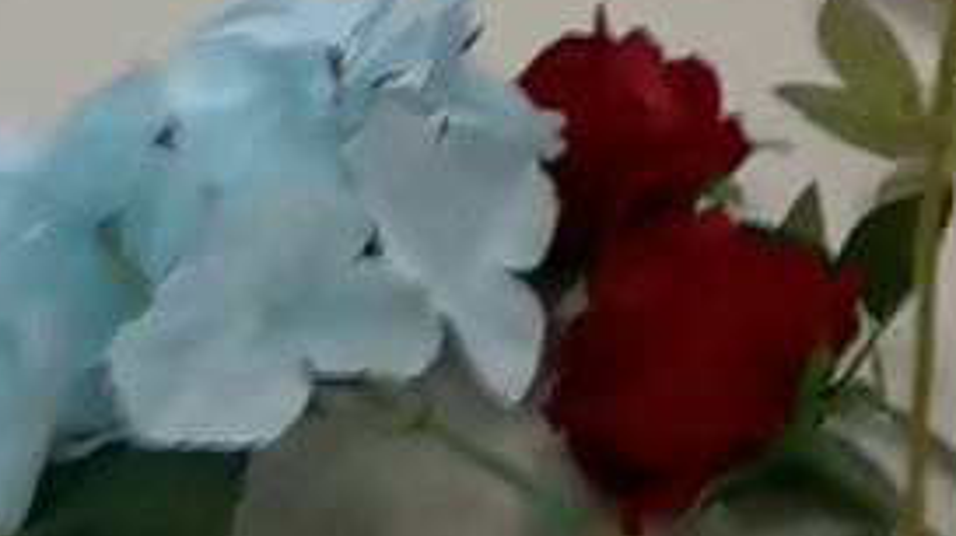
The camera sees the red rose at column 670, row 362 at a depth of 335 millimeters.
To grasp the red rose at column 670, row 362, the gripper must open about 81 millimeters.
